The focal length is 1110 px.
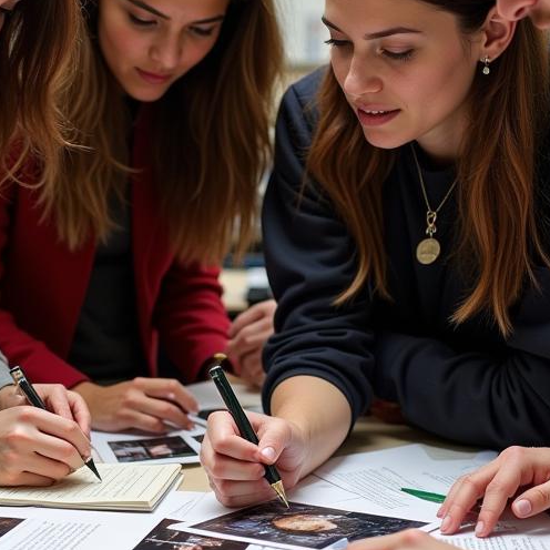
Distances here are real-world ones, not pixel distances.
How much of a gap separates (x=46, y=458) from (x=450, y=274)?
601mm

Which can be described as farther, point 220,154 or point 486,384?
point 220,154

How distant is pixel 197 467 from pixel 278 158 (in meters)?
0.51

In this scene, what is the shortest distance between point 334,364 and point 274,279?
0.64ft

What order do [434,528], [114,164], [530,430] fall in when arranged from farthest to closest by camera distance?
[114,164], [530,430], [434,528]

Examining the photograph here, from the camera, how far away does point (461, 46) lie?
145cm

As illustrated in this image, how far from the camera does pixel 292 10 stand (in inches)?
197

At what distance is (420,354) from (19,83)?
2.21ft

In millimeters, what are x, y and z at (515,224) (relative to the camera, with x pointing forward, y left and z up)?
(1429, -299, 64)

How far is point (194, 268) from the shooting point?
80.3 inches

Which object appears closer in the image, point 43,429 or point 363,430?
point 43,429

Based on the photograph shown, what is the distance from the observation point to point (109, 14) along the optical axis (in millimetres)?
1758

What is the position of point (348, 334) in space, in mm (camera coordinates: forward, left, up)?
(1525, -98, -79)

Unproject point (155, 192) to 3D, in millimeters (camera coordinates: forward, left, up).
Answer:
(1917, 206, 143)

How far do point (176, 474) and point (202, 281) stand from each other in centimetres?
76

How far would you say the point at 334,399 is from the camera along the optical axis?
4.66ft

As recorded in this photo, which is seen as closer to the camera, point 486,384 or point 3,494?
point 3,494

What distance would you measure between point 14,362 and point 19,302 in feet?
0.65

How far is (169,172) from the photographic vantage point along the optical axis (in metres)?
1.92

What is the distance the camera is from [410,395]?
1483 mm

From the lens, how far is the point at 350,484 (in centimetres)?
130

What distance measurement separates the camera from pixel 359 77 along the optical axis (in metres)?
1.45

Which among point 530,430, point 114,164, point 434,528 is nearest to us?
point 434,528
